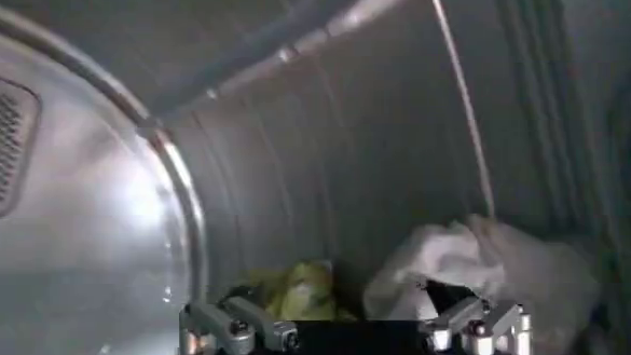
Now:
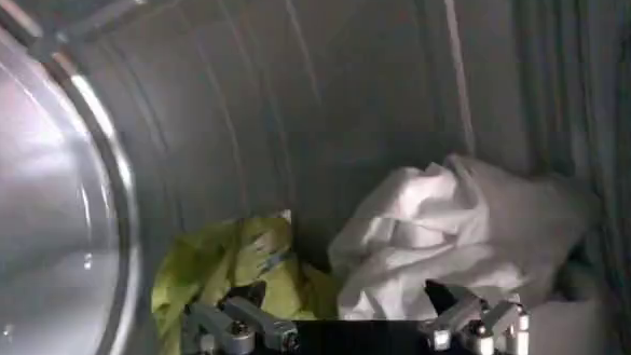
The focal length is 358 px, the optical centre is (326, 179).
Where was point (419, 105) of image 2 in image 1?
[441, 170]
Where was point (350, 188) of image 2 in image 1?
[384, 243]
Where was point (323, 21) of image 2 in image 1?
[358, 99]
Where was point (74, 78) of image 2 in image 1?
[168, 147]
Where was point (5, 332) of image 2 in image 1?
[103, 350]
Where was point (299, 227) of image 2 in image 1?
[339, 276]
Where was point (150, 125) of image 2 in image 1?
[221, 183]
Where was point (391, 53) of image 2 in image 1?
[415, 125]
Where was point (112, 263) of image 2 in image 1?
[185, 300]
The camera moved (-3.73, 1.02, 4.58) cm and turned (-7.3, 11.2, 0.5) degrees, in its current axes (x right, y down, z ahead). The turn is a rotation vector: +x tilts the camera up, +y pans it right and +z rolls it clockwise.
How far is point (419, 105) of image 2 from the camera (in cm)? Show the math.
In image 1: (441, 170)
Lens distortion: small
Without the rotation = (441, 170) rotated by (7.3, -11.2, -0.5) degrees = (368, 124)
Disparity in x = 368 - 419 = -51 px
Pixels from centre = 368 - 326 = 42 px
Depth = (focal length * move right - pixels from centre * move ahead) / disparity = (358 * (-3.73) - 42 * 4.58) / (-51) = (-1335.34 - 192.36) / (-51) = -1527.7 / (-51) = 30.0 cm
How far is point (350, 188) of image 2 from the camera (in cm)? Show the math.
In image 1: (384, 243)
Lens distortion: small
Without the rotation = (384, 243) rotated by (7.3, -11.2, -0.5) degrees = (313, 196)
Disparity in x = 313 - 350 = -37 px
Pixels from centre = 313 - 326 = -13 px
Depth = (focal length * move right - pixels from centre * move ahead) / disparity = (358 * (-3.73) - (-13) * 4.58) / (-37) = (-1335.34 - (-59.54)) / (-37) = -1275.8 / (-37) = 34.5 cm
